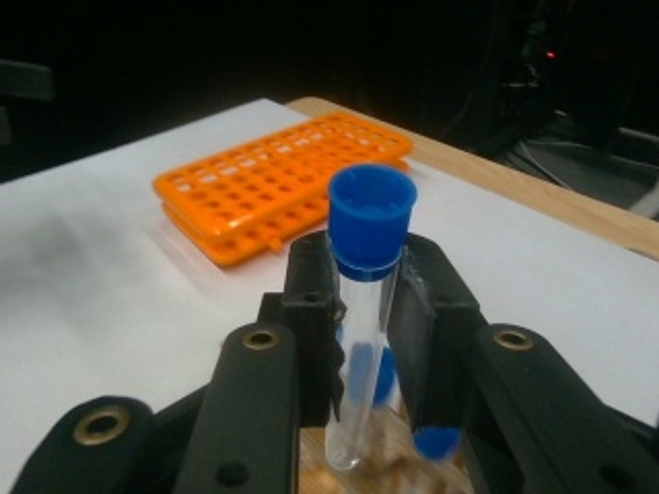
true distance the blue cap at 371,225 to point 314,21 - 1.69 m.
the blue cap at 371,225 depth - 0.07 m.
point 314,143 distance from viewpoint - 0.47 m.
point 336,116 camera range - 0.53 m.
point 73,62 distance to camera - 0.98 m.
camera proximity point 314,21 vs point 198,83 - Point 198,83.
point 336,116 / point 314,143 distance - 0.07 m.
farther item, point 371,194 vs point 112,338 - Point 112,338.
